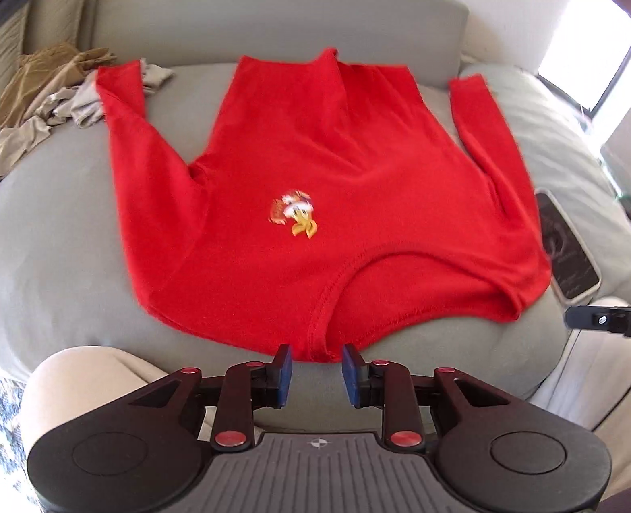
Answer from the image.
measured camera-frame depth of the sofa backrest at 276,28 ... 48.4cm
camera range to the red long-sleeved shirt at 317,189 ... 29.1cm
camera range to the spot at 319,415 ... 17.8cm
